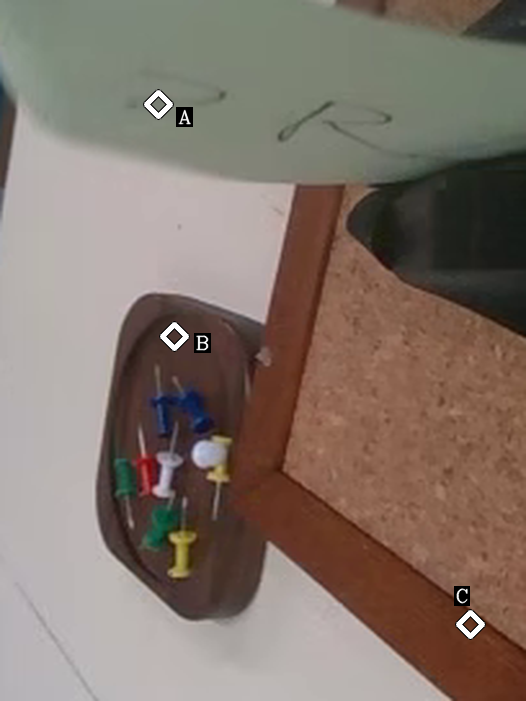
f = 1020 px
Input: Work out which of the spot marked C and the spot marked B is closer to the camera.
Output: The spot marked C, I think.
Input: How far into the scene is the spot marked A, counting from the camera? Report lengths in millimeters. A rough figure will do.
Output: Estimated at 79 millimeters.
